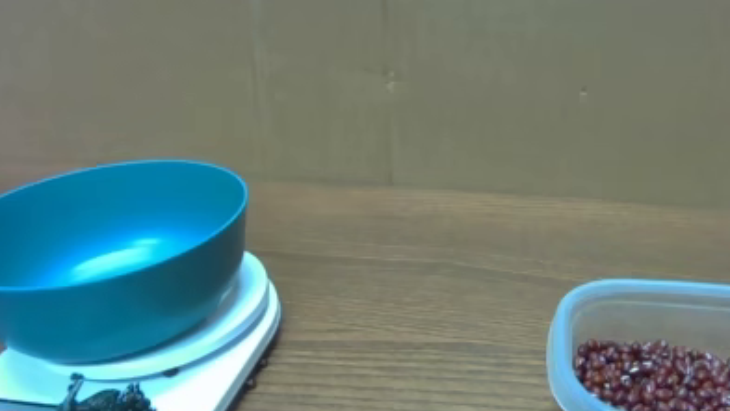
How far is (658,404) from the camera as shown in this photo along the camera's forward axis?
0.277 m

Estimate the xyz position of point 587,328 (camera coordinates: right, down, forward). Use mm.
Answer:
(124, 68, 321)

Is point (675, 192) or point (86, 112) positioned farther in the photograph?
point (86, 112)

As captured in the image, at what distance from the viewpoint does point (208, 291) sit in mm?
365

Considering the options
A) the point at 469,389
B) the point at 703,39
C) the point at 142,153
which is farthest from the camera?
the point at 142,153

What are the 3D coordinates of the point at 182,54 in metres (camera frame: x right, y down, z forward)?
(-0.191, -0.161, 0.673)

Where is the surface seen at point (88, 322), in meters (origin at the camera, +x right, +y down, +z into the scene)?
(-0.138, 0.059, 0.326)

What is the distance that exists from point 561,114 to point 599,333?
0.295m

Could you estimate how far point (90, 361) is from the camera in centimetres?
35.0

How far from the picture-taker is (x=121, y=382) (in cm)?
36.3

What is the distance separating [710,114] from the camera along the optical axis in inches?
20.46

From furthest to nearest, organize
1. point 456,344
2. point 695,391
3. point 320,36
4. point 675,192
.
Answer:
point 320,36 → point 675,192 → point 456,344 → point 695,391

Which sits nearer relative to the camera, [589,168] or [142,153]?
[589,168]

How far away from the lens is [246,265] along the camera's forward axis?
44.1cm

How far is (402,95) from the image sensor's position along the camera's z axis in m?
0.612

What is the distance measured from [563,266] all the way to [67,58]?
1.933ft

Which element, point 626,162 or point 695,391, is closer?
point 695,391

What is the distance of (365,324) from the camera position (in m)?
0.435

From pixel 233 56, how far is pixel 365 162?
17.6cm

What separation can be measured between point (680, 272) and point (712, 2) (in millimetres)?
236

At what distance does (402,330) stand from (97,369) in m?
0.186

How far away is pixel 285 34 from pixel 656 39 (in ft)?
1.182

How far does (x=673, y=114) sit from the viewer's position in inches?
20.91
